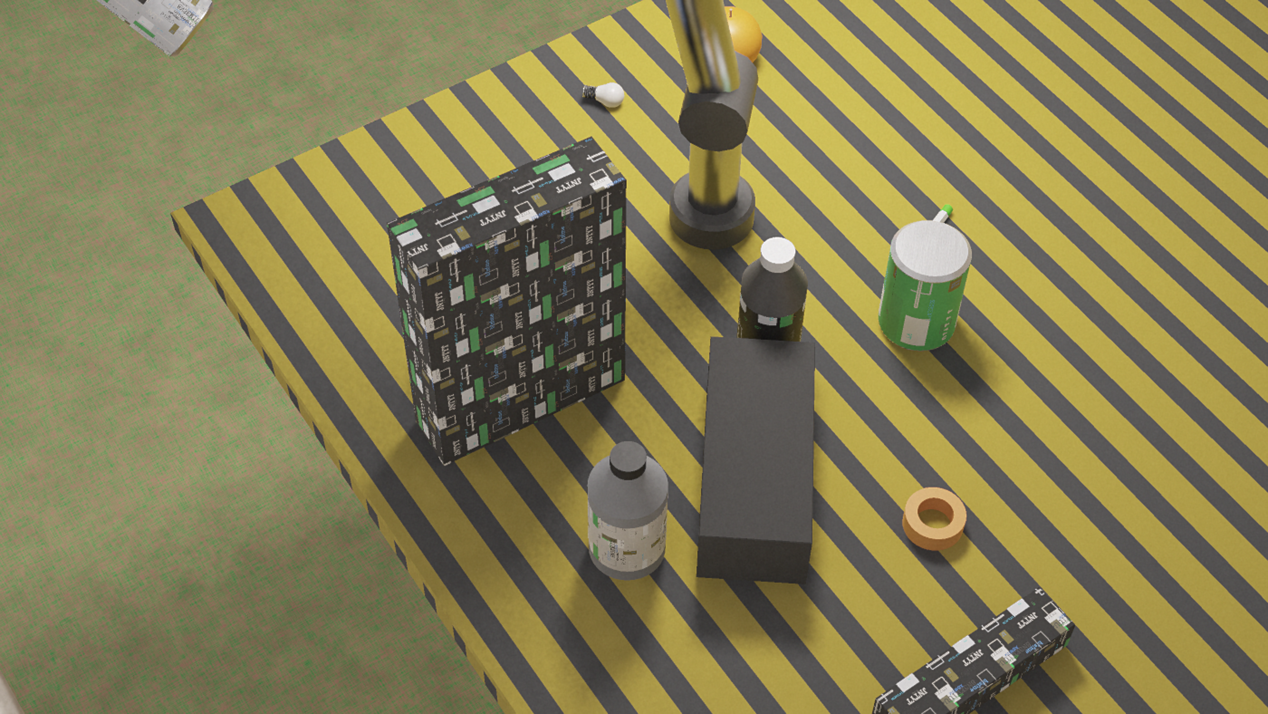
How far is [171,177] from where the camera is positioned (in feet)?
9.757

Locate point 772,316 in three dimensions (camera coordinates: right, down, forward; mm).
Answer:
(124, -36, 1688)

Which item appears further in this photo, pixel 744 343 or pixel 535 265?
pixel 744 343

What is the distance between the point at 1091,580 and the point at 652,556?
382 mm

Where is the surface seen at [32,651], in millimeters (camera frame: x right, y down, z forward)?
(-791, 387, 2465)

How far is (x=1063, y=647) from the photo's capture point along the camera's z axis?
5.200 ft

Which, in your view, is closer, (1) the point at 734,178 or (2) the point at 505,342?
(2) the point at 505,342

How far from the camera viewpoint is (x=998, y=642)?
1548 millimetres

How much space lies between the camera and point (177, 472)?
2637 mm

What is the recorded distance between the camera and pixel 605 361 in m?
1.711

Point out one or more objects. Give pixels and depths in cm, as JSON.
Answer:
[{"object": "bottle", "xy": [773, 294], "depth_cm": 167.3}]

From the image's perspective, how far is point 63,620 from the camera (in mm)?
2494

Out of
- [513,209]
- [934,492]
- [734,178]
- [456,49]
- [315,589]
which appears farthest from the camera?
[456,49]

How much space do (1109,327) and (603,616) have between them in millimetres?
576

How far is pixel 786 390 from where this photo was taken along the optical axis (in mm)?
1662

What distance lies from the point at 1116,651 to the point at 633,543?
41.8 cm

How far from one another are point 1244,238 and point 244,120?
1.736 metres

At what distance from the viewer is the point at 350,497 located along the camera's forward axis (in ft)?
8.576
